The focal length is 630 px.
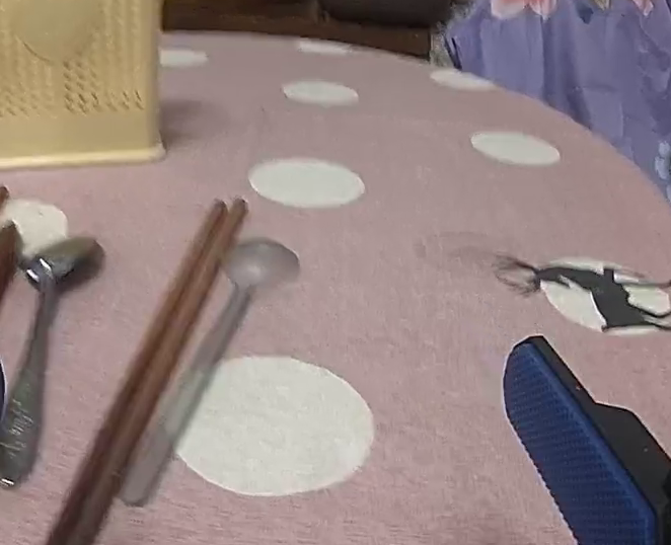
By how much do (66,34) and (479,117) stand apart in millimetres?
353

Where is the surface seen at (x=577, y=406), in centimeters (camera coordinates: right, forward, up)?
(3.8, 9.3, -2.2)

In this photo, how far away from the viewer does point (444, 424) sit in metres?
0.220

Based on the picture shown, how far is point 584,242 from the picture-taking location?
34.6 centimetres

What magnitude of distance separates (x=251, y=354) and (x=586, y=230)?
0.735 ft

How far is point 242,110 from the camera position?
1.654ft

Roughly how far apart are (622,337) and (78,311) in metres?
0.244

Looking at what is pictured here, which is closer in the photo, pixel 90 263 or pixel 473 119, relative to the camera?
pixel 90 263

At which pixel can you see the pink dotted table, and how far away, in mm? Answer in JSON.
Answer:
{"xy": [455, 162], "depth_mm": 436}

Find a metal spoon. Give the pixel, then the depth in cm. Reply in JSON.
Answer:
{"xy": [40, 344], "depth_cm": 23.0}

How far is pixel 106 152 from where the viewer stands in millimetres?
389

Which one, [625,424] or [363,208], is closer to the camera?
[625,424]

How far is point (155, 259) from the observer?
298 mm

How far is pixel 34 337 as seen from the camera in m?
0.233

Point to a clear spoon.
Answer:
[222, 344]

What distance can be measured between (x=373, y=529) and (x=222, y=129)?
354mm

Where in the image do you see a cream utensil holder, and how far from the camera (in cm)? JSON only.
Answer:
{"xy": [57, 51], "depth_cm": 33.9}

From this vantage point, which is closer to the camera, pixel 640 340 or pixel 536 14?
pixel 640 340

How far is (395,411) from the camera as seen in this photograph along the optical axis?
22.5cm

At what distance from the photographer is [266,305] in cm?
27.6

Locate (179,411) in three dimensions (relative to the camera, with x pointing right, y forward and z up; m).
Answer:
(-0.054, 0.214, -0.051)
